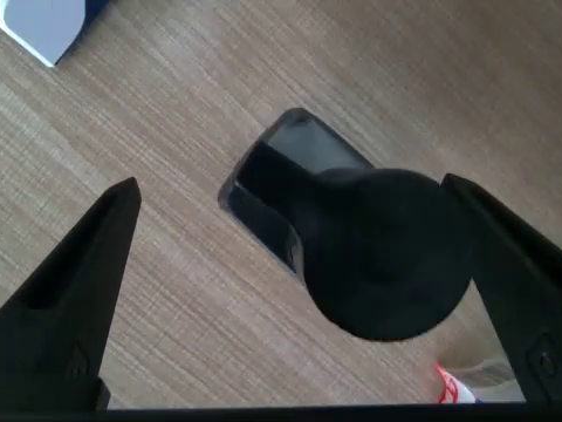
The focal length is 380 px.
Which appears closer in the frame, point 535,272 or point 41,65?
point 535,272

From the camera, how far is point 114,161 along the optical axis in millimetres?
185

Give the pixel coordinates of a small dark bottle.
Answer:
[353, 235]

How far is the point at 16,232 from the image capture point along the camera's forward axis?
182mm

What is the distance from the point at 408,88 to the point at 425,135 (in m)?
0.026

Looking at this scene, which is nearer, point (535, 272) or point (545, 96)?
point (535, 272)

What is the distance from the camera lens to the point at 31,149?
0.589 ft

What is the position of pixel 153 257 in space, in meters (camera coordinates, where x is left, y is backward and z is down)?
(0.065, -0.191, 0.023)

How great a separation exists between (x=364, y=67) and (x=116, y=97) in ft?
0.407

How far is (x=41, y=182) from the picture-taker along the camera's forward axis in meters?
0.181

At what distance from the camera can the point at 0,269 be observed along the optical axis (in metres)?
0.183

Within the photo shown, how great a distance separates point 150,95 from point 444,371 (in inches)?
8.28

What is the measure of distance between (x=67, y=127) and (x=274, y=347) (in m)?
0.153

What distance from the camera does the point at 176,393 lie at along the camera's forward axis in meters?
0.200

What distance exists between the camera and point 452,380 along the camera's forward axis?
0.686 feet

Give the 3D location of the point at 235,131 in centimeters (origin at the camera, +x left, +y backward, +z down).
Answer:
(2.3, -19.0, -3.9)

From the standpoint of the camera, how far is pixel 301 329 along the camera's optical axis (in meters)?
0.204

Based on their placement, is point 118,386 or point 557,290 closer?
point 557,290
